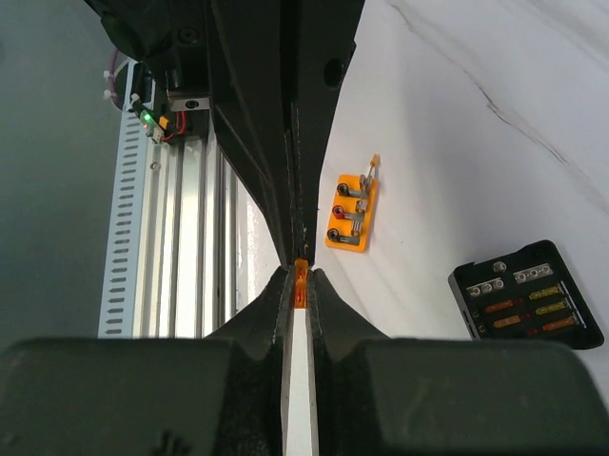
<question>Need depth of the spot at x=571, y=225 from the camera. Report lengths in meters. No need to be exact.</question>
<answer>0.34 m</answer>
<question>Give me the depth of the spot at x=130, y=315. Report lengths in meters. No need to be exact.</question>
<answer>0.39 m</answer>
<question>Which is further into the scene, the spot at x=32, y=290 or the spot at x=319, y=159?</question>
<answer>the spot at x=32, y=290</answer>
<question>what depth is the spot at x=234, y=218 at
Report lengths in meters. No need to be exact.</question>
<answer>0.40 m</answer>
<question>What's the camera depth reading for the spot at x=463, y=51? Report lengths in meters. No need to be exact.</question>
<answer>0.41 m</answer>
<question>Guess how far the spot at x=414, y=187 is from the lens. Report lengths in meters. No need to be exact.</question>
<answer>0.38 m</answer>
